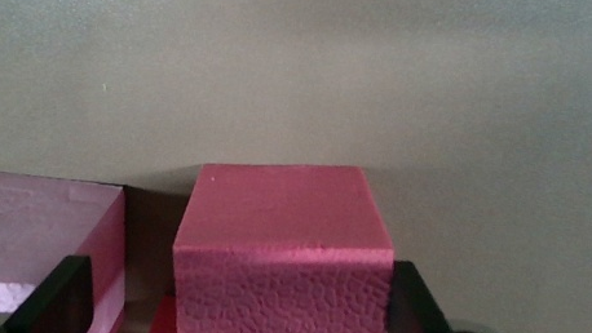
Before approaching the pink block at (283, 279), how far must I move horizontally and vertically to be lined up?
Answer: Right by 14 millimeters, up by 14 millimeters
